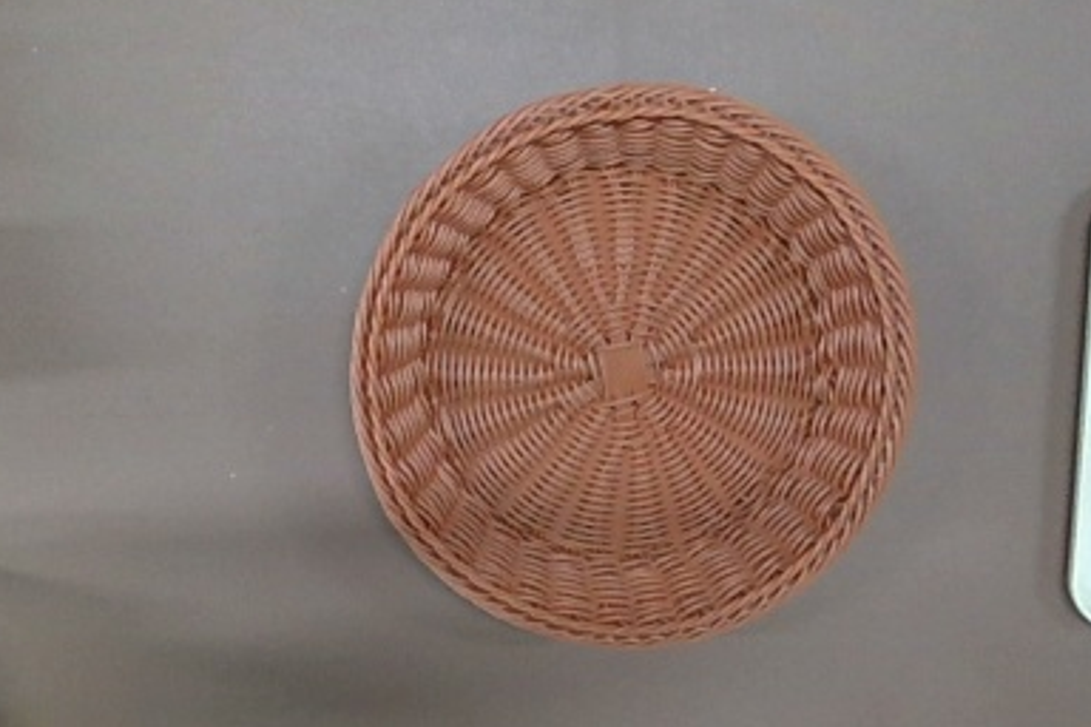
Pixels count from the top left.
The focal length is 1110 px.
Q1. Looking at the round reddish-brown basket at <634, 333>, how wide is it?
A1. 29.2 cm

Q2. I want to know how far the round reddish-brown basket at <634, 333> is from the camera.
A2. 61.5 cm

